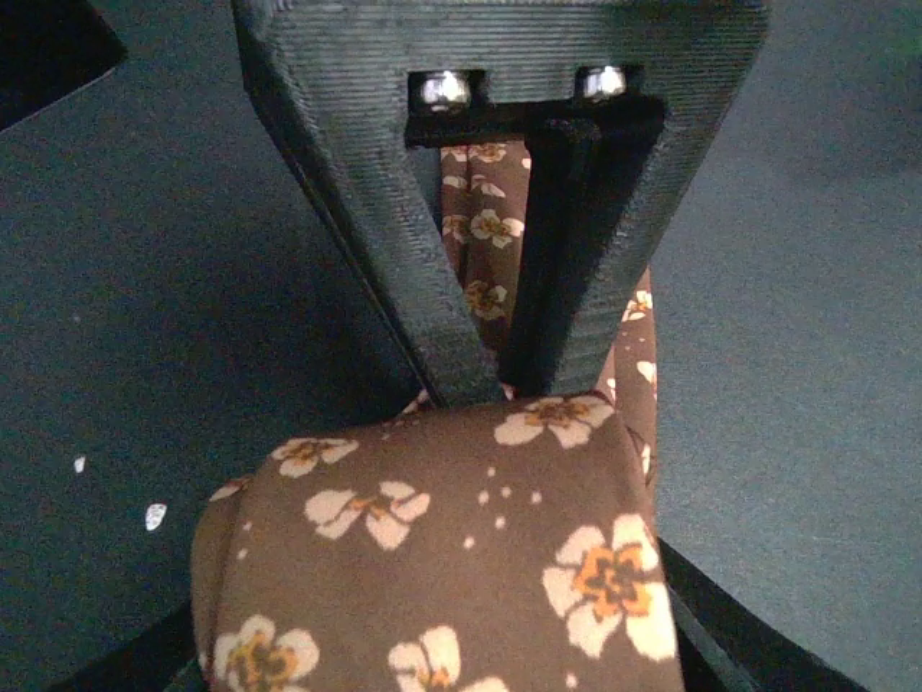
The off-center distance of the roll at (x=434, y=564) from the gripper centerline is 0.1 inches to the left.
